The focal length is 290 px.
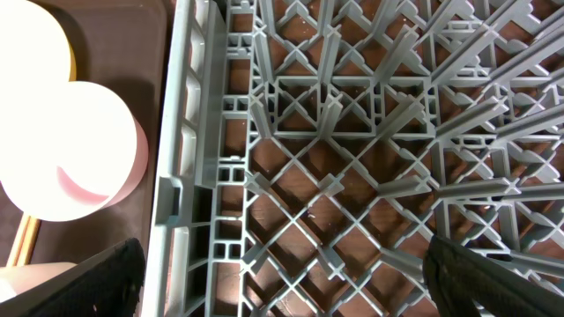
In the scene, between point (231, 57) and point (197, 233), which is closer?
point (197, 233)

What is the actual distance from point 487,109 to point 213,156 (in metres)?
0.209

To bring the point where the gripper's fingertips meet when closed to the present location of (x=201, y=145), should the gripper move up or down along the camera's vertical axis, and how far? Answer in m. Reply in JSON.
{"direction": "up", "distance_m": 0.044}

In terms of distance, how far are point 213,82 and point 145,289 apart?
16.7 cm

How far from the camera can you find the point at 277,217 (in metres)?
0.268

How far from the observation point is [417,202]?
0.844 feet

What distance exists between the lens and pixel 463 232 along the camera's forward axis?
250 mm

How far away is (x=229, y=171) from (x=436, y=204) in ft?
0.610

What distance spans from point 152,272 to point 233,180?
0.110m

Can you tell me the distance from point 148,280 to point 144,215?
12.2 centimetres

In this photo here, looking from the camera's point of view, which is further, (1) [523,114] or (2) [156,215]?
(1) [523,114]

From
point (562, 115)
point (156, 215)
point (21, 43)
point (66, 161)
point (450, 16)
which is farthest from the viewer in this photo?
point (21, 43)

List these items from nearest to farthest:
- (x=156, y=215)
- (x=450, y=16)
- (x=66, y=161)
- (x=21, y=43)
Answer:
(x=156, y=215), (x=450, y=16), (x=66, y=161), (x=21, y=43)

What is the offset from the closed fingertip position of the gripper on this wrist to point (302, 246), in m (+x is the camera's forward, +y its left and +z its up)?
(0.167, -0.022, -0.047)

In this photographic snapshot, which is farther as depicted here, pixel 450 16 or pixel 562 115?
pixel 450 16

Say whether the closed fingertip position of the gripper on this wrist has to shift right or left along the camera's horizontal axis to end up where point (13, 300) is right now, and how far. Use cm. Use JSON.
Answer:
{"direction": "left", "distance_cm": 5.4}

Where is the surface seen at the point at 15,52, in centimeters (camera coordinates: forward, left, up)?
(31.1, 28.9, 11.5)

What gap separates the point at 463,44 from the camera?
8.47 inches

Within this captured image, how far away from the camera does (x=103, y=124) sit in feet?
0.921

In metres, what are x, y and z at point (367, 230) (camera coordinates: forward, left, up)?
(0.249, -0.077, -0.064)

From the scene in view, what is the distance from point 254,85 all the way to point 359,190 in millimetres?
143

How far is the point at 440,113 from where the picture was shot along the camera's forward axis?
0.884 ft

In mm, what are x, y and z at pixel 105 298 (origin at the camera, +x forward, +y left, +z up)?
(77, 47, -38)

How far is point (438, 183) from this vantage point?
0.251 metres

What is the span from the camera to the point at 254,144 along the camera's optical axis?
10.52 inches

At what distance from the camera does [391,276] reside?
0.830 feet

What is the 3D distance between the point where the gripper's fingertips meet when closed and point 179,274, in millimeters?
133
